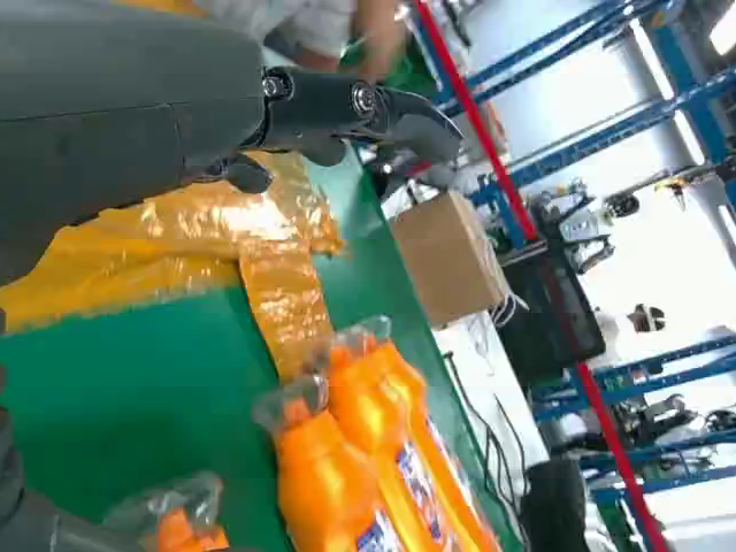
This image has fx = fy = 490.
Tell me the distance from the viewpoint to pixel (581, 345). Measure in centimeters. Roughly 201.3 centimeters from the viewpoint.
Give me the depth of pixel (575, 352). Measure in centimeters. Maybe 201.3 centimeters.
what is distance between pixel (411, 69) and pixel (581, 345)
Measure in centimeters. About 164.4 centimeters, straight-line.
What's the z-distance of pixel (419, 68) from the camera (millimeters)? Around 2655 millimeters.
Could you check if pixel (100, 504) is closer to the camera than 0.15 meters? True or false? false
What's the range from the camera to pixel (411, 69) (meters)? Around 2.651 meters.
